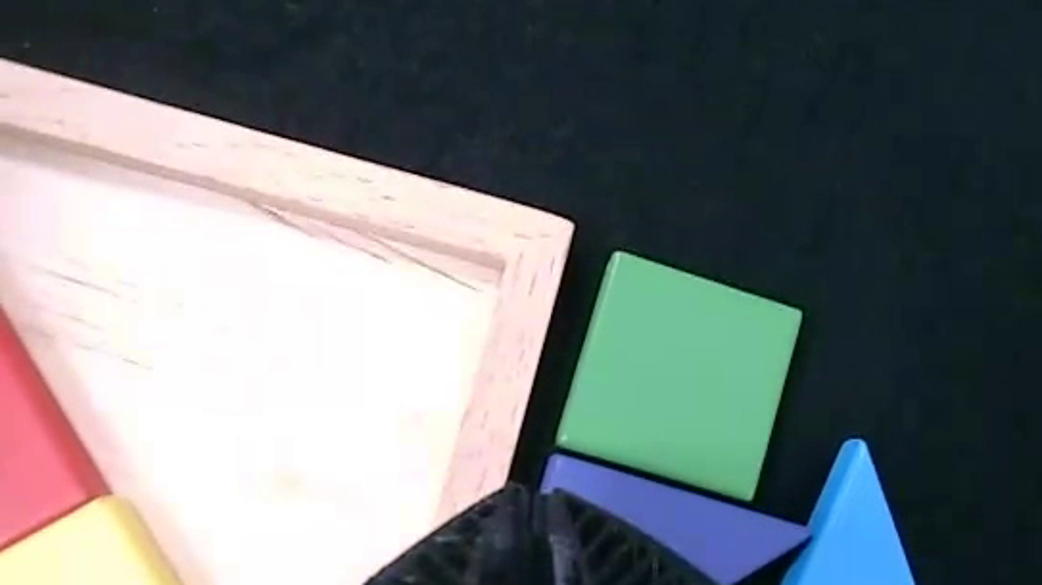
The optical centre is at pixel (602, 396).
What translation vector, in millimetres, points from the camera to the green square? Axes: x forward, y left, z up.
(150, -14, 7)
